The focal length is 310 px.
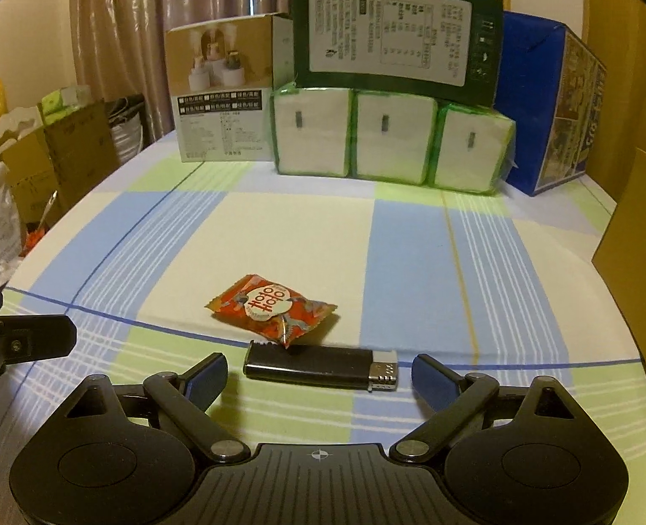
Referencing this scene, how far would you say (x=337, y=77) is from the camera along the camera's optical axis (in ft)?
0.877

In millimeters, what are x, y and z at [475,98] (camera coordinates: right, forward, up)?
(152, 258, 166)

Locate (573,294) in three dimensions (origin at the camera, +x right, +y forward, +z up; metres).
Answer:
(0.209, 0.201, -0.023)

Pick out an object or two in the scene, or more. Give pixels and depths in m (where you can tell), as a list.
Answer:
- blue box (548, 104): 0.256 m
- checked tablecloth (405, 243): 0.244 m
- black lighter (320, 366): 0.156 m
- brown cardboard box (628, 260)
- red snack packet (273, 311): 0.168 m

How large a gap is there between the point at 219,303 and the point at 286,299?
4.2cm

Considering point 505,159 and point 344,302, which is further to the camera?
point 505,159

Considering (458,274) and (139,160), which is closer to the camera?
(458,274)

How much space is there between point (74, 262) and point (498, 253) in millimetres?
377

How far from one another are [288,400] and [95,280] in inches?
7.33

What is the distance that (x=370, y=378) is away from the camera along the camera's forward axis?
0.151 metres

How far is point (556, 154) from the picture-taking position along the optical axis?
309 millimetres

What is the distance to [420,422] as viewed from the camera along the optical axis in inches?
5.37

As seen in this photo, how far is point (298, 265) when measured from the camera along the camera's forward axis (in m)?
0.223

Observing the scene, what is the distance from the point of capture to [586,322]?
0.179 meters

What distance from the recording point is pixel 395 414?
0.140 m

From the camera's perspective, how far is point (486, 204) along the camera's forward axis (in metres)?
0.302

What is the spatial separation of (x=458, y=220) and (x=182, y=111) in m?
0.336

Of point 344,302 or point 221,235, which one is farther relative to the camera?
point 221,235
